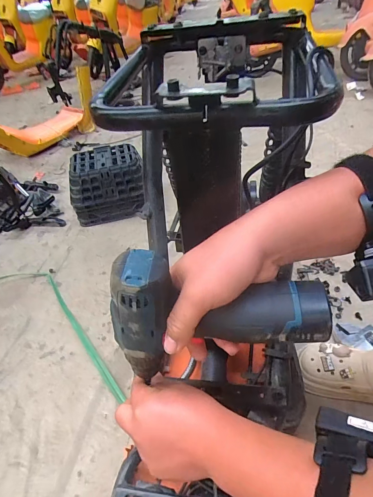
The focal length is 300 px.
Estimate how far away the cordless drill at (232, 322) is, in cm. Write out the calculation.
Edges: (113, 335), (323, 286)
Actual span ≈ 19.2 cm
Span in pixels = √((323 − 113)² + (335 − 286)²) = 216 px
Distance from the camera = focal length × actual span ÷ span in pixels = 300 × 19.2 ÷ 216 = 26.7 cm
